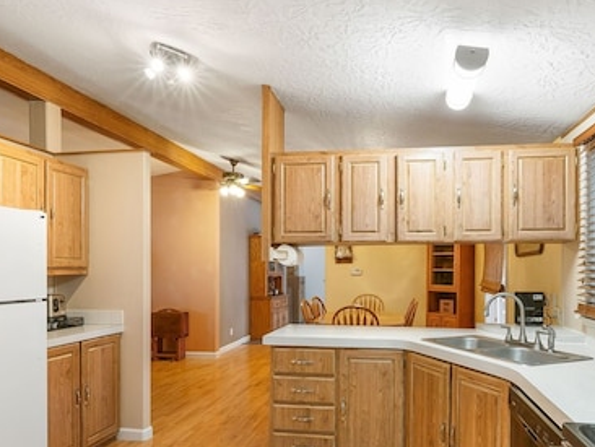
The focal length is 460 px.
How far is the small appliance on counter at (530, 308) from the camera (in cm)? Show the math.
Endpoints: (530, 291), (530, 326)
Actual size: about 25.3 cm
Apparent size = 326 - 291 = 35 px
Depth = focal length * actual size / apparent size = 460 * 25.3 / 35 = 332.5 cm
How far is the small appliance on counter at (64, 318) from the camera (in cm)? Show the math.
Endpoints: (59, 294), (59, 329)
Actual size: about 27.8 cm
Apparent size = 329 - 294 = 35 px
Depth = focal length * actual size / apparent size = 460 * 27.8 / 35 = 365.4 cm
